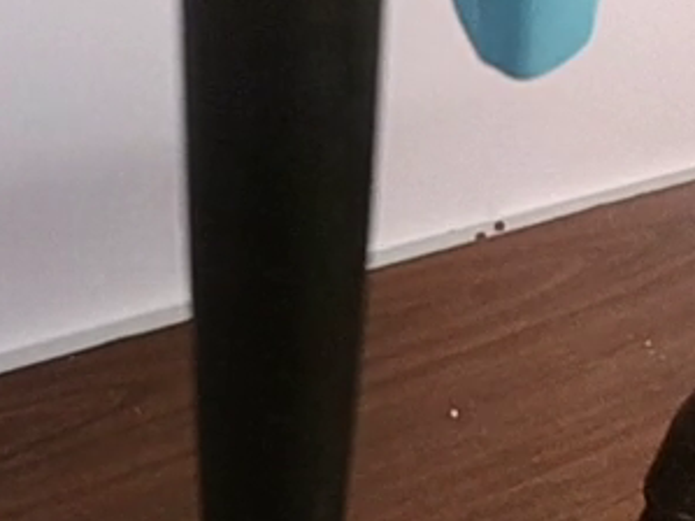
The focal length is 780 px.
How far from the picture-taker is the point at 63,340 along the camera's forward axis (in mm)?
441

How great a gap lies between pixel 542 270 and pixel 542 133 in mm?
119

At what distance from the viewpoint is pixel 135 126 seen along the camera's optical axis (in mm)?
418

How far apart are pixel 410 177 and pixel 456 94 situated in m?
0.065

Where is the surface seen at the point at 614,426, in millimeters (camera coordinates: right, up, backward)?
(145, -87, -399)

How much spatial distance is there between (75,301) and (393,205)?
0.222 meters

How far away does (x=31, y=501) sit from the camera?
338mm

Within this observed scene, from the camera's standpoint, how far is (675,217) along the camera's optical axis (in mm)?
598

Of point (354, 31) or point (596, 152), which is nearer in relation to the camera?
point (354, 31)

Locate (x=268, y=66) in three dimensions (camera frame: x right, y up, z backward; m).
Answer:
(-0.004, 0.009, -0.036)

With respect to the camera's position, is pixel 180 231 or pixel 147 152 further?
pixel 180 231

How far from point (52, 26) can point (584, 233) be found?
15.45 inches

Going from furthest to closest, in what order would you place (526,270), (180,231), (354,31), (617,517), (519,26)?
(526,270) → (180,231) → (617,517) → (519,26) → (354,31)

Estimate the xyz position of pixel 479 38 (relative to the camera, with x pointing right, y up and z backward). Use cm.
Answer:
(1.9, 3.1, -10.5)

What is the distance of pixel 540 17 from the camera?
98mm

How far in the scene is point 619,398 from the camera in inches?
16.43

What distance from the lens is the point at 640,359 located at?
0.447 m

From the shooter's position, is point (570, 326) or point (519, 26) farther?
point (570, 326)

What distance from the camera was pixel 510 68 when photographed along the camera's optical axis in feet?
0.349

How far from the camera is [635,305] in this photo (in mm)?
492

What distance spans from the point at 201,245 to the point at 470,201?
0.539 m

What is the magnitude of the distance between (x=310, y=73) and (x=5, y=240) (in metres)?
0.418

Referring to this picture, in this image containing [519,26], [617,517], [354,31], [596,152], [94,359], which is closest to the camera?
[354,31]
